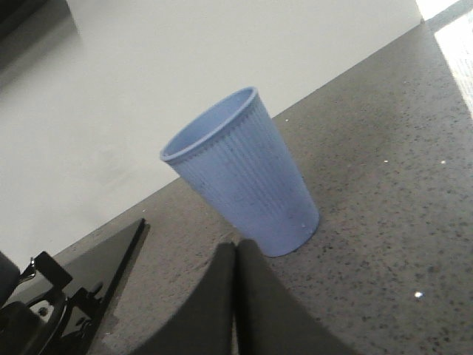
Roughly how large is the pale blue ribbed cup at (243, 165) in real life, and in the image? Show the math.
Physical size: about 12.6 cm
Edge pixels: (201, 114), (306, 241)
Apparent size = sqrt((306 - 201)^2 + (241 - 114)^2) = 165 px
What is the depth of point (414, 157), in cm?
26.7
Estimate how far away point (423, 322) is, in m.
0.16
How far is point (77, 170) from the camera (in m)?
0.60
